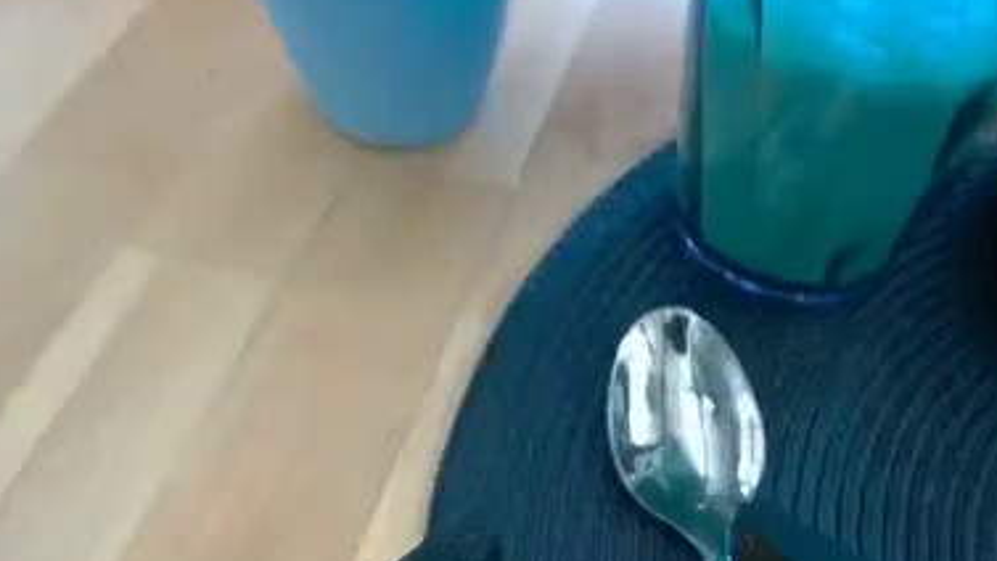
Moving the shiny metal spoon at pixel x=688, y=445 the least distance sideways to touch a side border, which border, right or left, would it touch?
right
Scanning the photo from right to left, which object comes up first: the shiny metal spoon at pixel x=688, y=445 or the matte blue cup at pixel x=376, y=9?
the shiny metal spoon
